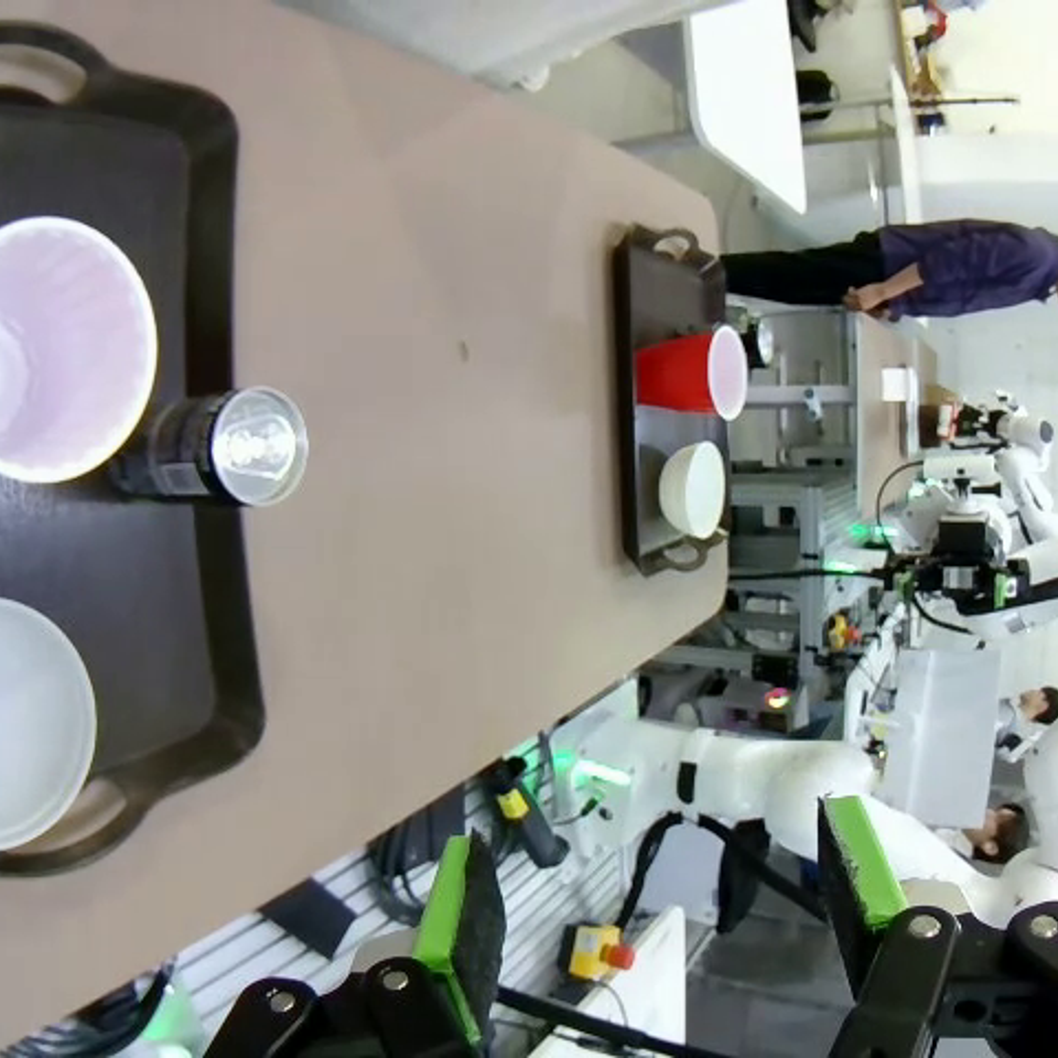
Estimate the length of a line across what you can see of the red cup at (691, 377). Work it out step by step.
True span: about 9.2 cm
Edge pixels: (691, 336), (691, 411)
Span in the image = 411 - 336 = 75 px
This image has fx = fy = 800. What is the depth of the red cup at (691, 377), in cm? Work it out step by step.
Depth = focal length * true span / span in the image = 800 * 9.2 / 75 = 98.1 cm
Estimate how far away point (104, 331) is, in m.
0.301
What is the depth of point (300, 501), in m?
0.548
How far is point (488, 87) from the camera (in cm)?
67.7
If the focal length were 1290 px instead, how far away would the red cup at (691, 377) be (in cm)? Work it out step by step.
Depth = focal length * true span / span in the image = 1290 * 9.2 / 75 = 158.2 cm
